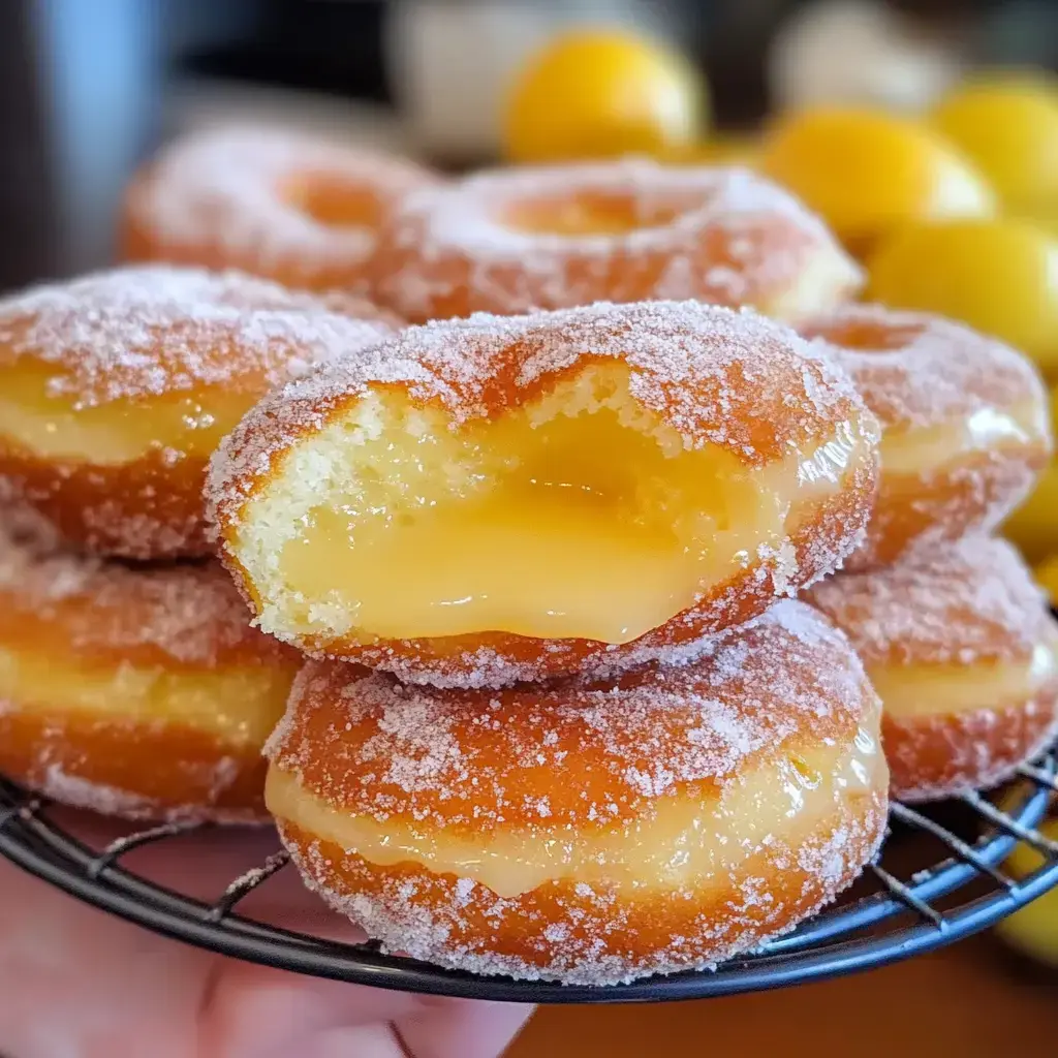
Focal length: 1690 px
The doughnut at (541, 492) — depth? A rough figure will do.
The camera is 24 cm from the doughnut at (541, 492).

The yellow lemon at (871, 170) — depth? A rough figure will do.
The camera is 44 cm from the yellow lemon at (871, 170).

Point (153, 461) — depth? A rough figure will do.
The camera is 27 cm from point (153, 461).

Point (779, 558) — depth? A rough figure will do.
The camera is 23 cm from point (779, 558).

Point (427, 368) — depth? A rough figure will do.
The camera is 24 cm from point (427, 368).

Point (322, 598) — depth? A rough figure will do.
The camera is 23 cm from point (322, 598).

